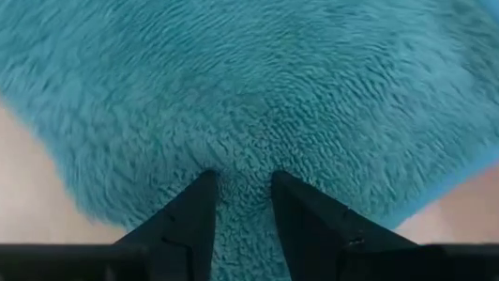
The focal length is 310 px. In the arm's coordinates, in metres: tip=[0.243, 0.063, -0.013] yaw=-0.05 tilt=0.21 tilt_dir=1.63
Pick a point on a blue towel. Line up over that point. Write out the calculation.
Blue towel: pixel (320, 68)
Going straight down, the gripper lands at: (244, 181)
Error right in the picture ≈ 0.024 m
Error up in the picture ≈ 0.040 m
Picture right, in the arm's axes = (cos(yaw), sin(yaw)) = (cos(-0.05), sin(-0.05)) = (0.999, -0.050)
Picture up, in the arm's axes = (-sin(yaw), cos(yaw)) = (0.050, 0.999)
Move = error right * picture right + error up * picture up = 0.024 * (0.999, -0.050) + 0.040 * (0.050, 0.999) = (0.026, 0.039) m
Goal = tip + move = (0.243, 0.063) + (0.026, 0.039) = (0.269, 0.102) m
Distance to move = sqrt(0.026^2 + 0.039^2) = 0.047 m
Lined up before the move (within 0.02 m)? 0.047 >= 0.02, so no
